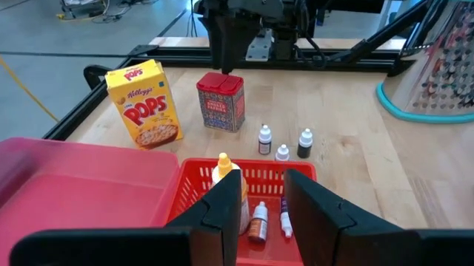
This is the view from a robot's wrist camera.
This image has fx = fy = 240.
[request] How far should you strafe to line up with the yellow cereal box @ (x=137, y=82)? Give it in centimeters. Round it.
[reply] Left by 14 centimeters.
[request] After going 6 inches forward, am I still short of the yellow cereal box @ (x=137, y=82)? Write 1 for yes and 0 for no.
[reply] 1
